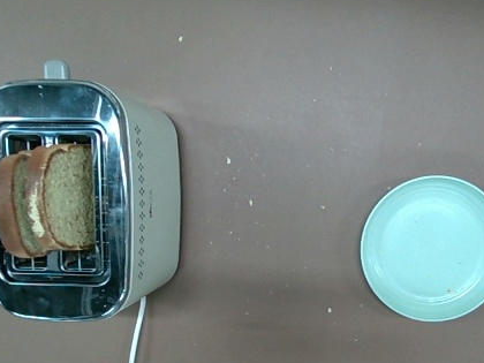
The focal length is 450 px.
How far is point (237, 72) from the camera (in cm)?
61.0
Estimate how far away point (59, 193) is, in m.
0.43
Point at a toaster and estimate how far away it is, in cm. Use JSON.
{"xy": [90, 285], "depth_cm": 45.8}
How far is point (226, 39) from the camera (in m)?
0.61
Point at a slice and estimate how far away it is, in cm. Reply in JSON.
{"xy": [19, 239], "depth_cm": 41.7}
